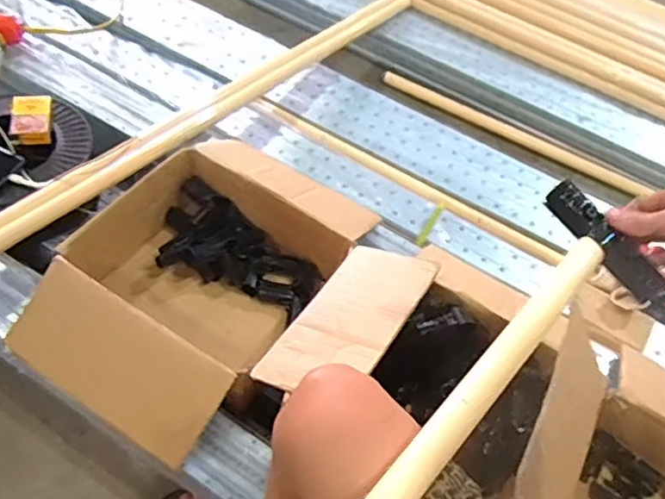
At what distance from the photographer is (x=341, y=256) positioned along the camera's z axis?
3.078ft

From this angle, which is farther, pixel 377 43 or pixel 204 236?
pixel 377 43

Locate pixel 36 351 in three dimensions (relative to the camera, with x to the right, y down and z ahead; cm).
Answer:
(-38.3, 13.2, 79.6)

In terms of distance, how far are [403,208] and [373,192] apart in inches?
2.53

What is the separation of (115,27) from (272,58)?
34.6 cm

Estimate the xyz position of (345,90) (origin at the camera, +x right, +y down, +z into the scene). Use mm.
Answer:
(27, -328, 1297)

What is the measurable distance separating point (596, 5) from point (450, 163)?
662 millimetres

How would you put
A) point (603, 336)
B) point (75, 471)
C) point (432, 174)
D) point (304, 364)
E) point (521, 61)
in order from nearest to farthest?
point (304, 364) < point (75, 471) < point (603, 336) < point (432, 174) < point (521, 61)

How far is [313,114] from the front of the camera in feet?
4.145

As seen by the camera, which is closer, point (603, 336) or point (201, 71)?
point (603, 336)

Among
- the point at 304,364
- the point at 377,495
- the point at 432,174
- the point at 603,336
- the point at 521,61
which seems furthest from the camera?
the point at 521,61

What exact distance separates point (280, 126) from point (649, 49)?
872mm

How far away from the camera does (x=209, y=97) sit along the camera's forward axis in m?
1.258

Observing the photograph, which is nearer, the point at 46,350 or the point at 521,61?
the point at 46,350

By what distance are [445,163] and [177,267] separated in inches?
22.19

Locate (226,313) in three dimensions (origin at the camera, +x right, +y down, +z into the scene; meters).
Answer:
(-0.162, 0.098, 0.947)

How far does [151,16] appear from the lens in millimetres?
1372

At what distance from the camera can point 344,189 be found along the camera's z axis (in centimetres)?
115.1

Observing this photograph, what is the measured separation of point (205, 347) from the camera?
90.9 cm

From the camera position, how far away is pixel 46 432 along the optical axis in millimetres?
901

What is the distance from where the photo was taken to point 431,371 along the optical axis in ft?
2.894

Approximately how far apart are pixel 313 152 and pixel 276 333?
16.80 inches

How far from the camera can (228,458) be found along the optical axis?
764mm
